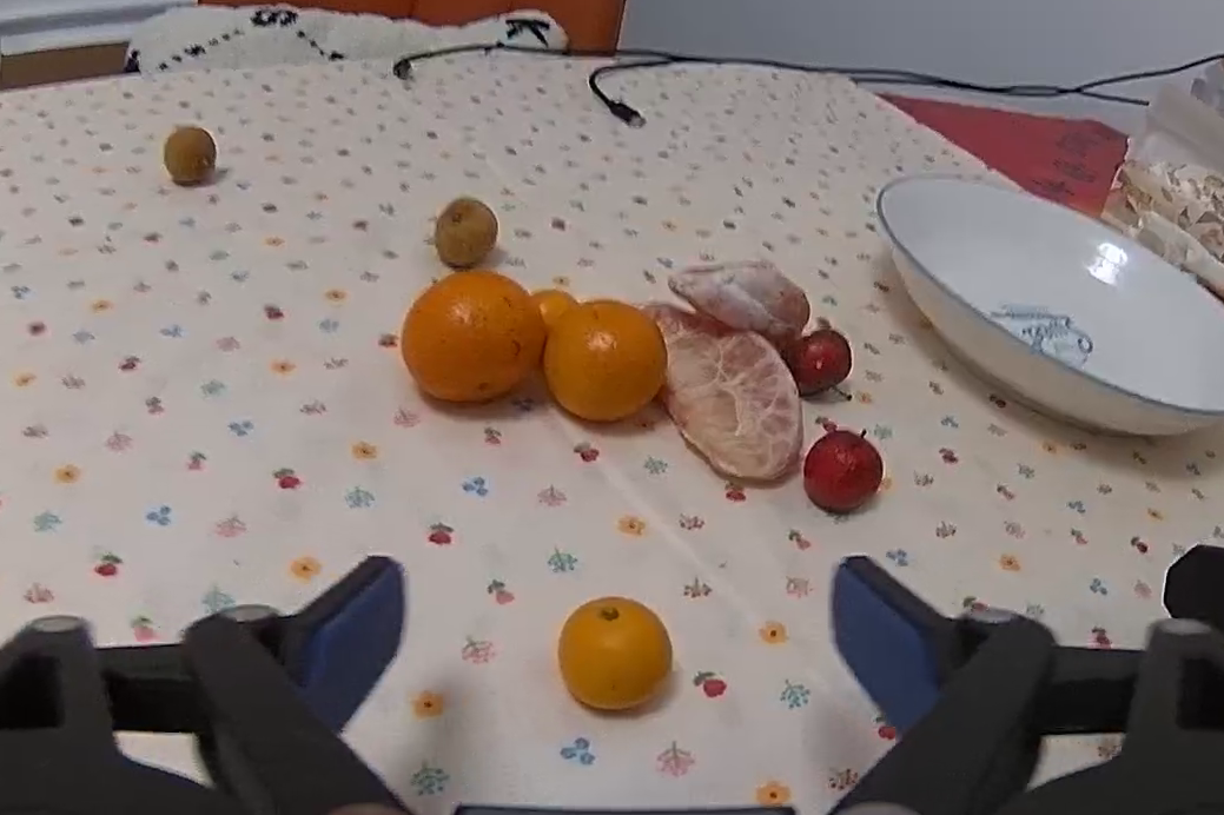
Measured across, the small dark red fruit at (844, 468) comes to 2.5 cm.
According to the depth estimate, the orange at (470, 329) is 25.7 cm from the camera.
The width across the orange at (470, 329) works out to 4.3 cm.
